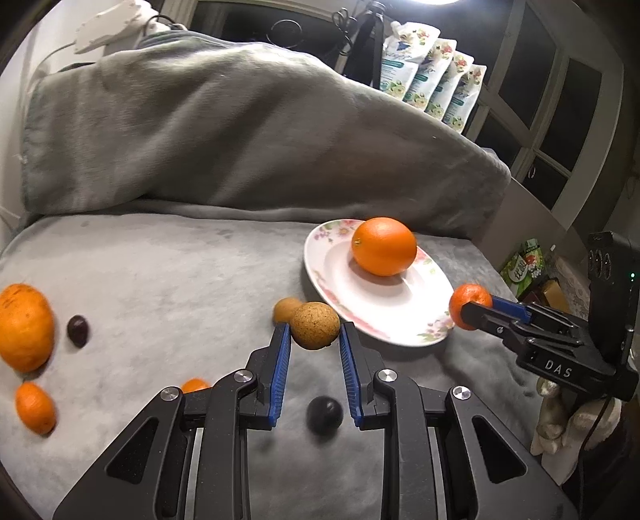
The point at x=215, y=88 vs the point at x=399, y=166, which is nearer the lens?
=> The point at x=215, y=88.
So how far away from us is the point at x=272, y=153 in this picture?
=> 25.7 centimetres.
does the point at x=303, y=361 exceed 10 centimetres in distance from the camera
=> Yep.
How distant is the point at x=160, y=192 from the point at x=272, y=153?
=> 14.6 centimetres.
